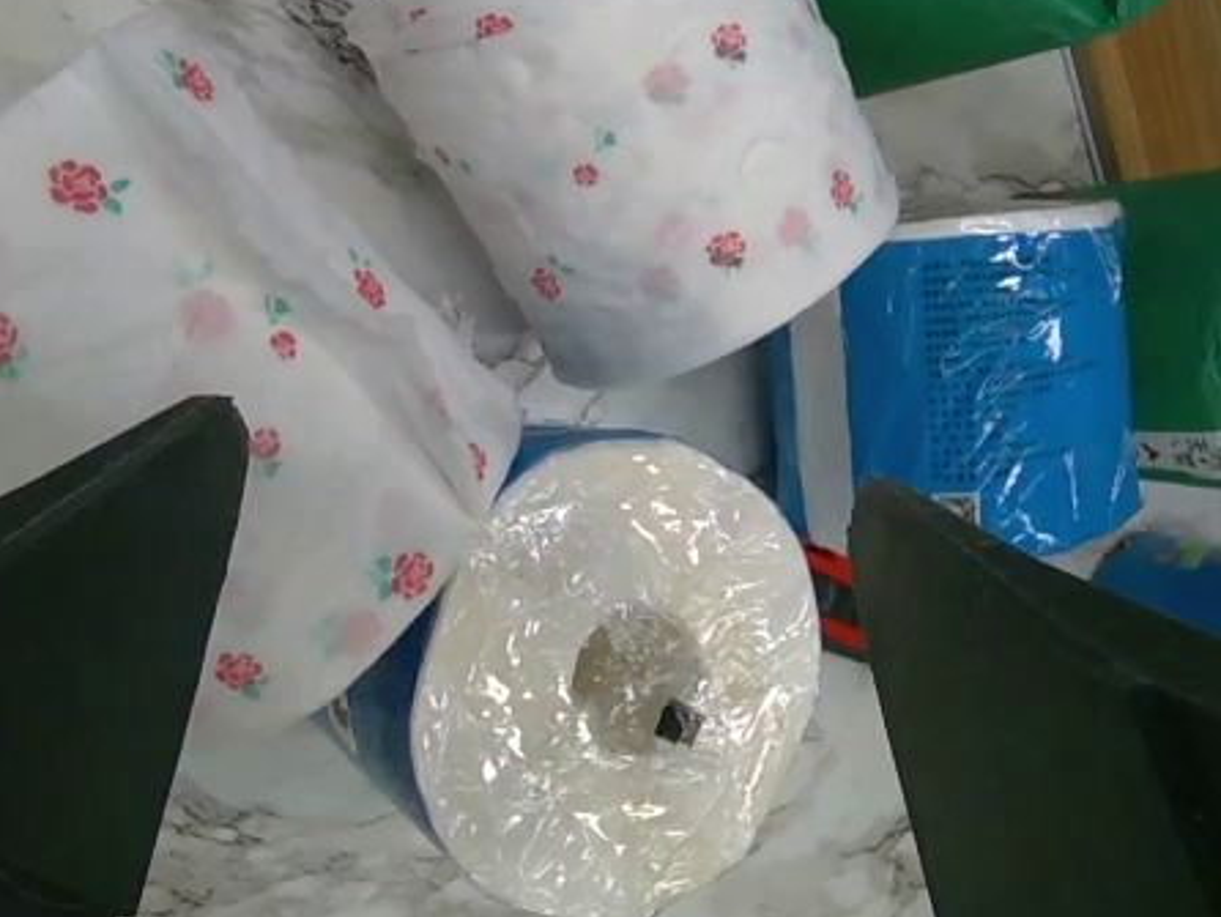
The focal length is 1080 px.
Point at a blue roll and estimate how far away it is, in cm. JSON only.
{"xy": [617, 713], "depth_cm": 23.8}
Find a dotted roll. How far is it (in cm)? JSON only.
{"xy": [102, 357], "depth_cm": 17.8}
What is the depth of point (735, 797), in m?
0.25
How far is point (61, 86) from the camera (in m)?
0.17
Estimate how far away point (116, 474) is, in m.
0.12
